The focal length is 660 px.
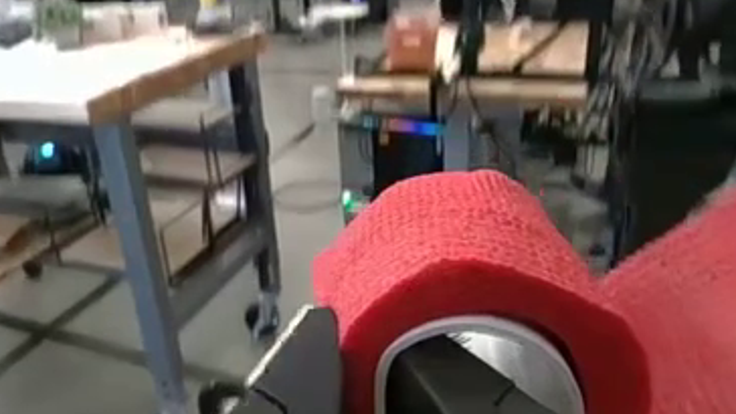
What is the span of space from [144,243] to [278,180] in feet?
6.18

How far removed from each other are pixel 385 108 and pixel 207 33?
775 mm

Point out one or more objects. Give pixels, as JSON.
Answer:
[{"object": "grey core", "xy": [490, 362]}]

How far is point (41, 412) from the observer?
1912mm

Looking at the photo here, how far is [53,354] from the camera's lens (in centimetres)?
217.4

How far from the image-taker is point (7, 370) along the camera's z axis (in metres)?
2.10

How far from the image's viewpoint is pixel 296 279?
248.2 centimetres

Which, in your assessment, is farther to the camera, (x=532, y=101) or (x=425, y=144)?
(x=425, y=144)

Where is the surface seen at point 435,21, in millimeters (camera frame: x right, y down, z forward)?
(227, -641, 2312)

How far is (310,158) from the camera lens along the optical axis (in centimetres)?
358.3

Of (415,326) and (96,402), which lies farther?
(96,402)

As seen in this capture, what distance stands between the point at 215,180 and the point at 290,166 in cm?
172.4

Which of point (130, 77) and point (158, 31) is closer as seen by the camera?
point (130, 77)

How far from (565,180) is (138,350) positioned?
210.3cm

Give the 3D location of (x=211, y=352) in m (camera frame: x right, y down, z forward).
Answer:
(-0.514, 0.476, 2.087)

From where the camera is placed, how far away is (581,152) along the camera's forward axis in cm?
343.0

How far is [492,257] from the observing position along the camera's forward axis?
0.297 feet

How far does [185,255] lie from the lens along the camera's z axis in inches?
69.05
